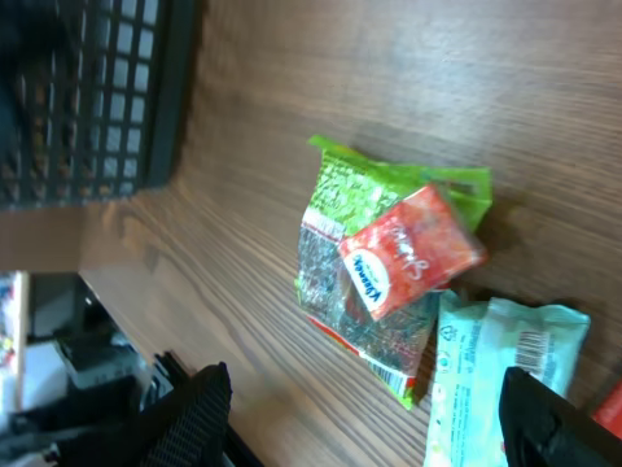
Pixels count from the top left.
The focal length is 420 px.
Suppose the lens faces north horizontally: is the orange-red snack packet at (415, 248) more to the west or east of the image centre?
East.
Assuming grippers parked at each side edge of the image and the closer one picks things up, will the left gripper pick up the orange-red snack packet at (415, 248)?
No.
